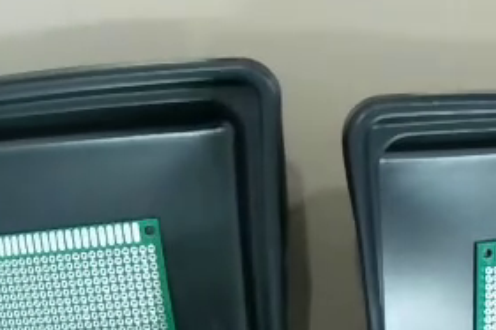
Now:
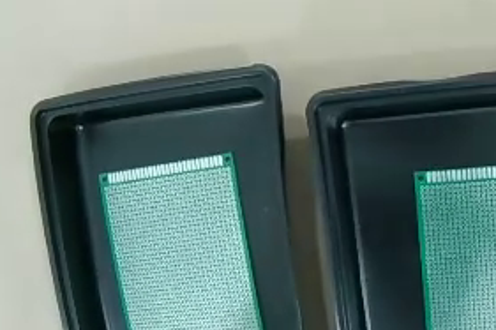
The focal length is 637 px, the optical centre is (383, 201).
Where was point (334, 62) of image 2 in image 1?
[350, 68]
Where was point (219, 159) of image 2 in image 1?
[135, 231]
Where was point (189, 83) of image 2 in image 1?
[95, 89]
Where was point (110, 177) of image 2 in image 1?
out of view
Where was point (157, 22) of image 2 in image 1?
out of view
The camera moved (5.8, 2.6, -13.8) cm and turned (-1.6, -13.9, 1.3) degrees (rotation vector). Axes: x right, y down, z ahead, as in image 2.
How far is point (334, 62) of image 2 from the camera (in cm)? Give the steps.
Match in image 1: (350, 68)
Lens distortion: small
Without the rotation = (350, 68) rotated by (1.6, 13.9, -1.3) degrees = (503, 46)
Parallax in x = 503 - 334 = 169 px
Pixels from centre = 503 - 383 = 120 px
Depth = (focal length * move right - pixels from centre * move ahead) / parallax = (637 * 5.8 - 120 * (-13.8)) / 169 = (3694.6 - (-1656)) / 169 = 5350.6 / 169 = 31.7 cm
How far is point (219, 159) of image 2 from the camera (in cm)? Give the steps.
Match in image 1: (135, 231)
Lens distortion: too large to triangulate
Estimated depth: about 32.0 cm
